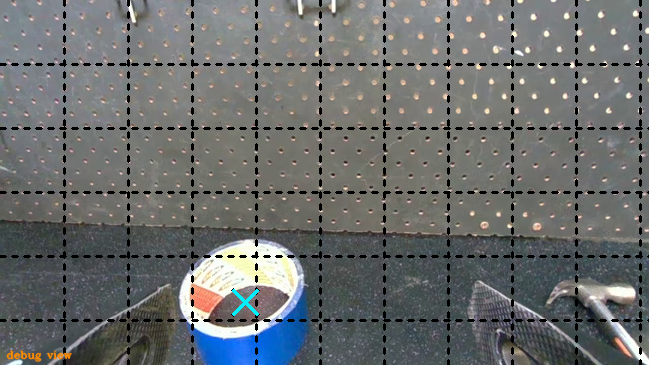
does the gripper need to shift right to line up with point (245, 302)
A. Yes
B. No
B.

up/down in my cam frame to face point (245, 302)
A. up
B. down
B.

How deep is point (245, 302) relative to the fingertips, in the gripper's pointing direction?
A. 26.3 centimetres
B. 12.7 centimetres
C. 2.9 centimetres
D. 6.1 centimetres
B.

